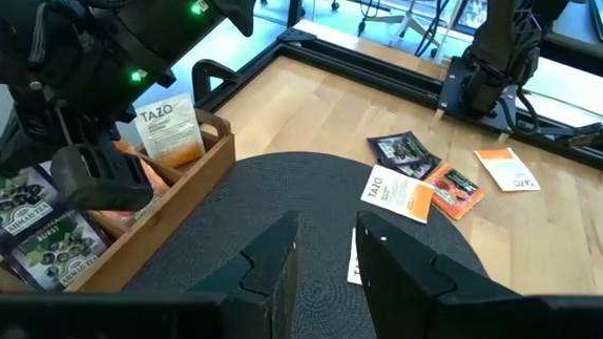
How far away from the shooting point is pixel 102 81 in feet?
0.674

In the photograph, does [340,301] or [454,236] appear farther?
[454,236]

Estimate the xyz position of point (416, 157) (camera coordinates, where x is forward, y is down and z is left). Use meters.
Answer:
(0.482, -0.016, -0.163)

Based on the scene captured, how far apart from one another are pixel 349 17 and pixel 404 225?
8.039ft

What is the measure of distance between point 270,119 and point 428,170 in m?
0.239

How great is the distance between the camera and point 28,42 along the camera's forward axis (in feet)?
0.573

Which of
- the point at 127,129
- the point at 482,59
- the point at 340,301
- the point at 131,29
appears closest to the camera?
the point at 131,29

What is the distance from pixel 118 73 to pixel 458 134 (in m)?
0.501

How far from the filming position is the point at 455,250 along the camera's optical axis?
391mm

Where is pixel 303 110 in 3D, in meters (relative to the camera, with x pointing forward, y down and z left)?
(0.539, -0.093, -0.002)

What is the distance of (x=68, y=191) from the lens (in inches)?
7.21

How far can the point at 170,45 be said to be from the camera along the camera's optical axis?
208 millimetres

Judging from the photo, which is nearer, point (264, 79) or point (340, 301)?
point (340, 301)

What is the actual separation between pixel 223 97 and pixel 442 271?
486 millimetres

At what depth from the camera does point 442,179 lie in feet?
1.523

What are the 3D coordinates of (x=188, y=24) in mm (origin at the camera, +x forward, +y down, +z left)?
(203, -87, 68)

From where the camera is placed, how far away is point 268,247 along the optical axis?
77mm

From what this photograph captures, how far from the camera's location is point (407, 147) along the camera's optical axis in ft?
1.632

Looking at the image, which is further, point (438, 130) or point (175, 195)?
point (438, 130)

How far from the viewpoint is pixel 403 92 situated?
0.593m

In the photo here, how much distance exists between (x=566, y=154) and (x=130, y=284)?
63.8cm

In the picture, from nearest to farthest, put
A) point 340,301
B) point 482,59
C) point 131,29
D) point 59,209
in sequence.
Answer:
point 131,29 → point 59,209 → point 340,301 → point 482,59

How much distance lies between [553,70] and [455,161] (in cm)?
47.5
